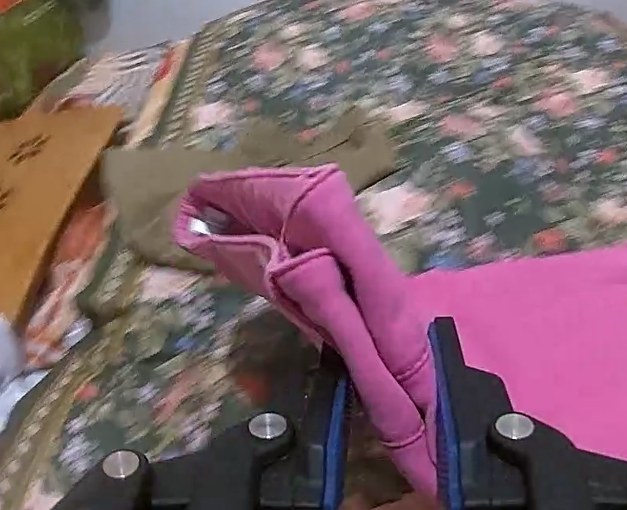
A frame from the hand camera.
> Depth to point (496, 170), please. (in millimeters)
411 mm
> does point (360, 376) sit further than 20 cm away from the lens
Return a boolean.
False
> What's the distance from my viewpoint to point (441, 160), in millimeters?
421 mm
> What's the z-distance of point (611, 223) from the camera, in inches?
15.1 in
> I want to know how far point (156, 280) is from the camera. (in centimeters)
44.8 cm
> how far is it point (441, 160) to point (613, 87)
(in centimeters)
31.5 cm
